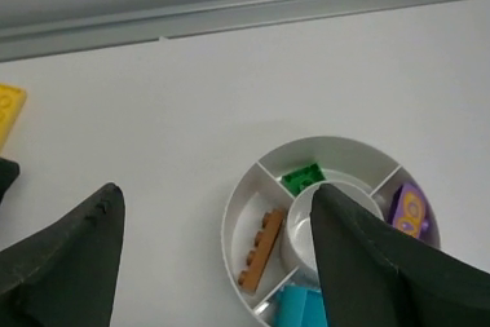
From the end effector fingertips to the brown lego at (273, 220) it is 24.4 centimeters.
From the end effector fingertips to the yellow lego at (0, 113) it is 40.3 centimeters.
